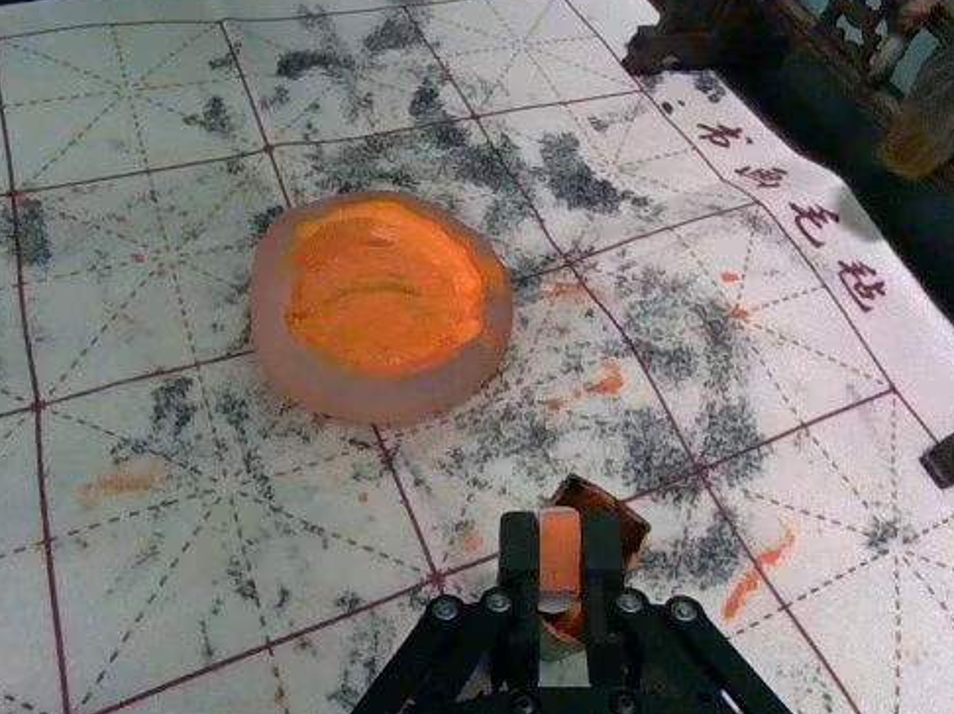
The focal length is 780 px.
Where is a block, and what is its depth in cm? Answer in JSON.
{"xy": [560, 558], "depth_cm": 15.0}
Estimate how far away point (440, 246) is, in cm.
29.5
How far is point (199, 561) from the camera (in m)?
0.223
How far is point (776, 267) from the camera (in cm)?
33.0
